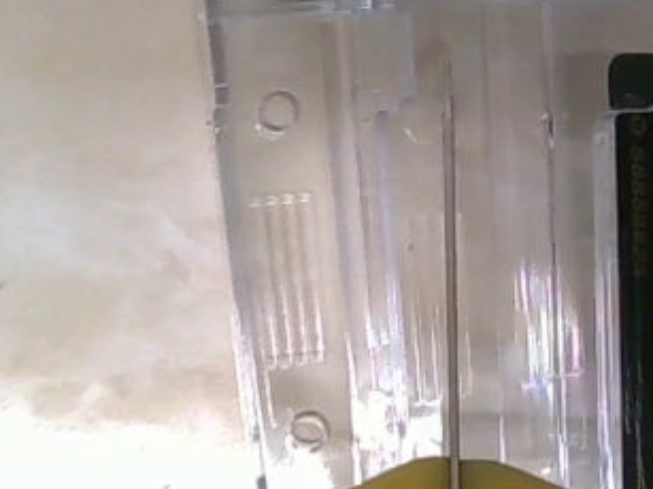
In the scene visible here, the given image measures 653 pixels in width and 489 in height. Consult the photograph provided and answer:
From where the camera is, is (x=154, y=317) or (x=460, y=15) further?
(x=154, y=317)

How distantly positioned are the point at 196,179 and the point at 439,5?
54 mm

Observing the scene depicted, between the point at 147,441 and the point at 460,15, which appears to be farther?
the point at 147,441

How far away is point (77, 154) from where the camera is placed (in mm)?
155

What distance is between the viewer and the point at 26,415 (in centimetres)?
16.7

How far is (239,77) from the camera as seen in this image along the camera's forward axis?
0.151 m

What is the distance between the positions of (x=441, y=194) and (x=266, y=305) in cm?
3.9

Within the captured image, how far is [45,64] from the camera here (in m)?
0.151

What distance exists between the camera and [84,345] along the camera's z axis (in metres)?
0.164

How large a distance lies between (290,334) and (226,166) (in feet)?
0.112

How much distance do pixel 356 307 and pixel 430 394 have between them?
0.87 inches

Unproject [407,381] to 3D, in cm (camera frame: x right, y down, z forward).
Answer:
(1.6, 2.6, 16.2)

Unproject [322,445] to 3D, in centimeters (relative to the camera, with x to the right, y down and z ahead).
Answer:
(0.0, 3.9, 16.9)

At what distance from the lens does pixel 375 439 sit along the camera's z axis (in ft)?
0.548

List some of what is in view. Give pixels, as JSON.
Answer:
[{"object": "clear plastic rack", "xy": [307, 309]}]

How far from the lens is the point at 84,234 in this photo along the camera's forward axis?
0.158 meters

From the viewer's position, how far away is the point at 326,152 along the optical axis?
155mm
